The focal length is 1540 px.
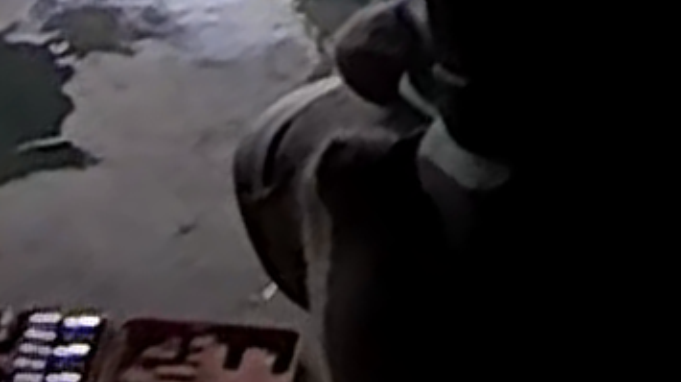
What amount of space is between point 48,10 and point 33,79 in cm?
19.0

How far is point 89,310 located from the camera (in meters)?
2.084

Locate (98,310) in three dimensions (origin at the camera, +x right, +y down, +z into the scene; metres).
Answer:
(-0.316, 0.157, 2.074)

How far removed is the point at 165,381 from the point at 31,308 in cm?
22.4

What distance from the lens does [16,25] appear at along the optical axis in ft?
8.428

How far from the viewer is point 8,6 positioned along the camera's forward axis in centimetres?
261.3

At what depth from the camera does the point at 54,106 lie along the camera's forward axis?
2.403 meters

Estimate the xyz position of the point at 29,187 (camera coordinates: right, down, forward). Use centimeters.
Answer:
(-44.2, -0.5, 226.7)

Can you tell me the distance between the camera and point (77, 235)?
2172mm

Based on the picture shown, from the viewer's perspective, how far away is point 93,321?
2.070 m

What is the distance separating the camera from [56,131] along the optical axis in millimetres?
2355

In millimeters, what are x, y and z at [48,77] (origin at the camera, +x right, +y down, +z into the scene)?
(-448, -175, 2445)

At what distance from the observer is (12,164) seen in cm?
231.9

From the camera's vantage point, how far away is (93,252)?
214.3 centimetres

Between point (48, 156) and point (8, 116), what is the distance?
13.7 centimetres
